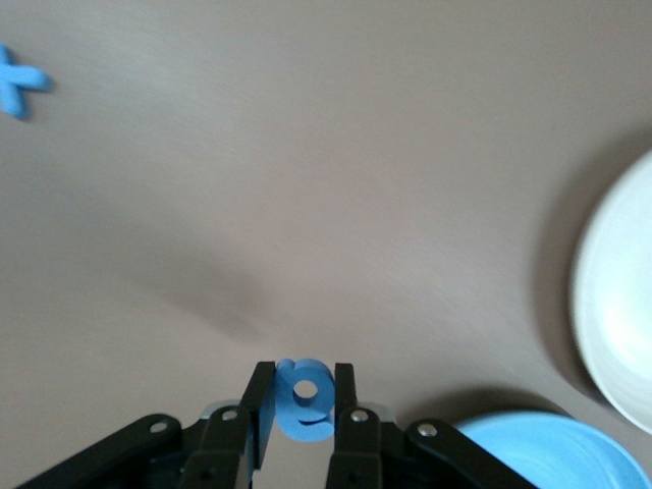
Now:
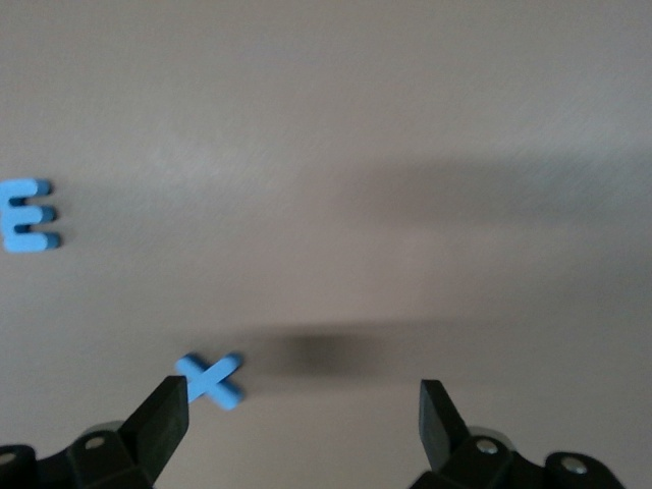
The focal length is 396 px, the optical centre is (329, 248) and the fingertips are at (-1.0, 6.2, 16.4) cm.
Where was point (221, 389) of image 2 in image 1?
[11, 91]
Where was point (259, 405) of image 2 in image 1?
[37, 135]
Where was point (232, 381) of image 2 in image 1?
[27, 95]
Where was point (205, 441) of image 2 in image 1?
out of view
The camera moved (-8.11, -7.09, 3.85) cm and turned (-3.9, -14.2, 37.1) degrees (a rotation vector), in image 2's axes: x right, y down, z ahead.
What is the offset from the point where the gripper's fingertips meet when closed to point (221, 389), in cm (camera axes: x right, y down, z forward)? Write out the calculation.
Same point in image 1: (11, 91)
Lens distortion: small
With the camera's turn undone = (11, 91) rotated by (3.9, 14.2, -37.1) degrees = (110, 254)
Shift in y = 254 − 389 = -135 px
Pixels from centre = 254 − 248 = 6 px
Depth = (focal length × move down − pixels from centre × move ahead) / shift = (396 × (-7.09) − 6 × 3.85) / (-135) = (-2807.64 − 23.1) / (-135) = -2830.74 / (-135) = 21.0 cm
Right of the camera = (x − centre x) × depth / focal length = (221 − 329) × 21.0 / 396 = -5.7 cm
Down from the camera = (y − centre y) × depth / focal length = (389 − 248) × 21.0 / 396 = 7.5 cm
From the fingertips = (right, down, depth) − fingertips = (-5.7, 7.5, 21.0) − (-1.0, 6.2, 16.4) = (-4.7, 1.3, 4.6) cm
If I closed now, would that point be between the fingertips? no
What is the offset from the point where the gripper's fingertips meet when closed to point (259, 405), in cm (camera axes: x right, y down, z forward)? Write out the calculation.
Same point in image 1: (37, 135)
Lens distortion: small
With the camera's turn undone = (37, 135) rotated by (3.9, 14.2, -37.1) degrees = (147, 271)
Shift in y = 271 − 405 = -134 px
Pixels from centre = 271 − 248 = 23 px
Depth = (focal length × move down − pixels from centre × move ahead) / shift = (396 × (-7.09) − 23 × 3.85) / (-134) = (-2807.64 − 88.55) / (-134) = -2896.19 / (-134) = 21.6 cm
Right of the camera = (x − centre x) × depth / focal length = (259 − 329) × 21.6 / 396 = -3.8 cm
Down from the camera = (y − centre y) × depth / focal length = (405 − 248) × 21.6 / 396 = 8.6 cm
From the fingertips = (right, down, depth) − fingertips = (-3.8, 8.6, 21.6) − (-1.0, 6.2, 16.4) = (-2.8, 2.4, 5.2) cm
If I closed now, would that point be between the fingertips? no
